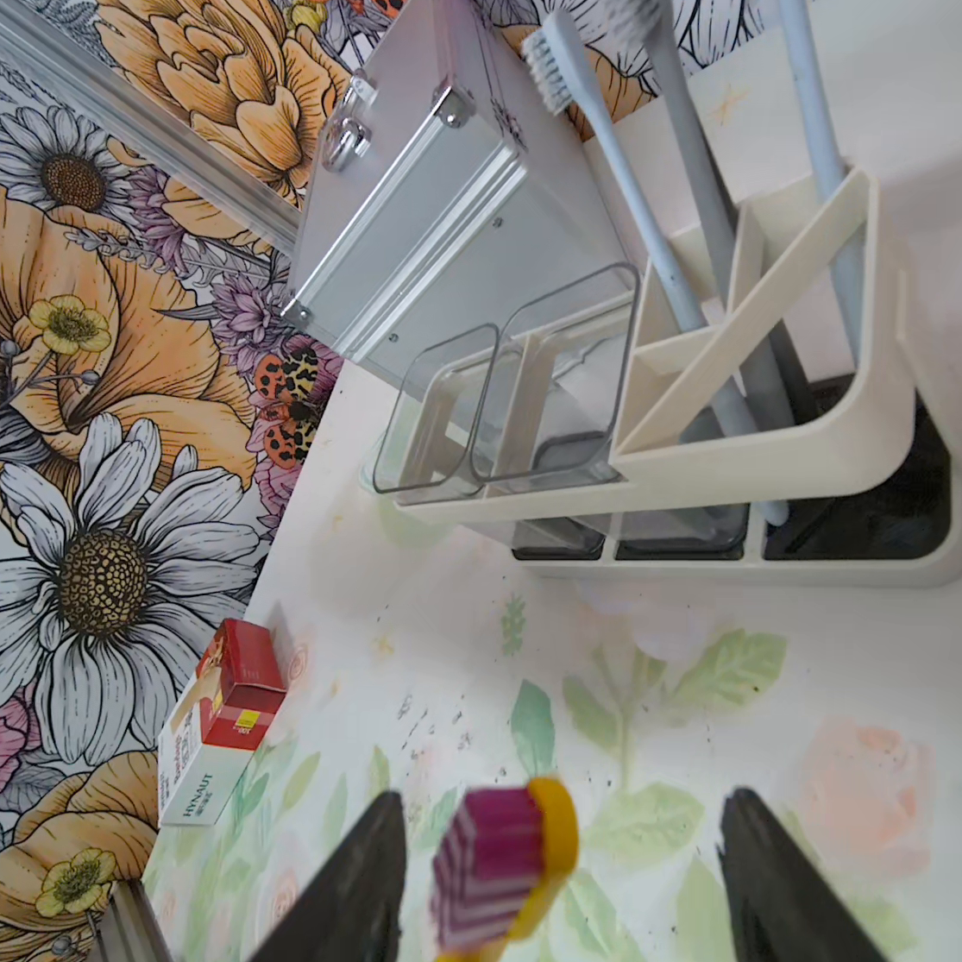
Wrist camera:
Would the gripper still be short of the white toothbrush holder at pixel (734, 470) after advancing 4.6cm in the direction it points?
Yes
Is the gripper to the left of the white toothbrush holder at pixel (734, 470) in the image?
Yes
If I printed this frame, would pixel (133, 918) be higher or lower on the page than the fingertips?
Lower
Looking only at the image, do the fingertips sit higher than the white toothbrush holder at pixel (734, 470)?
No
